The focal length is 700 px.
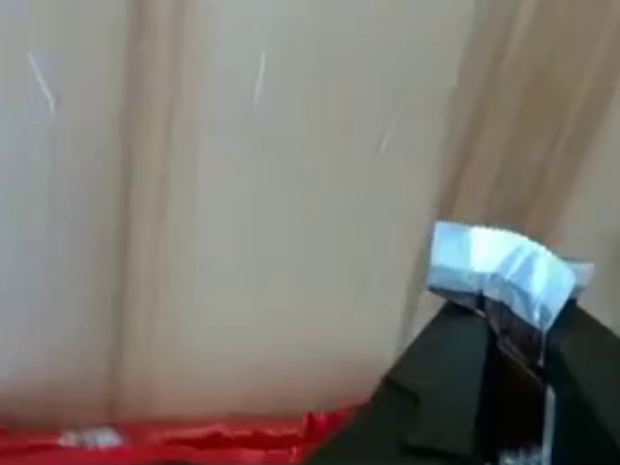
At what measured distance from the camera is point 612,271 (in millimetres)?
118

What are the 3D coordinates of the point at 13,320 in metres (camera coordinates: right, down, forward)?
(-0.058, 0.017, 0.153)

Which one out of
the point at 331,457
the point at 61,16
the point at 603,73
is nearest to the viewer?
the point at 331,457

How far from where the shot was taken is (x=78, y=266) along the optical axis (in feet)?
0.476

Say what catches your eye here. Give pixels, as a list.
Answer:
- silver-ended wrapper [503,271]

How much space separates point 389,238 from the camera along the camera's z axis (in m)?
0.126

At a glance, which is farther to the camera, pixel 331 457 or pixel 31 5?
pixel 31 5

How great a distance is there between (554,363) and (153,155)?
8.3 cm

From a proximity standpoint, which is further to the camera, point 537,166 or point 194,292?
point 194,292

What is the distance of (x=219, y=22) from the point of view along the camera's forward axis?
12.1 cm

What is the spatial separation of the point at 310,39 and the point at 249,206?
0.107 ft

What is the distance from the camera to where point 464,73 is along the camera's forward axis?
0.370ft

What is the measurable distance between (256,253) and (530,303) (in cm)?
5.7

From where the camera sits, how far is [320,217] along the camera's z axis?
12.9 centimetres

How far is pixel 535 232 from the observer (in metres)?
0.119

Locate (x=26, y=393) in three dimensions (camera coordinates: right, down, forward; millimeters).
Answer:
(-57, 33, 159)

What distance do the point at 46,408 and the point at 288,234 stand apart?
6.8 cm

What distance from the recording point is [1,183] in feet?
0.467
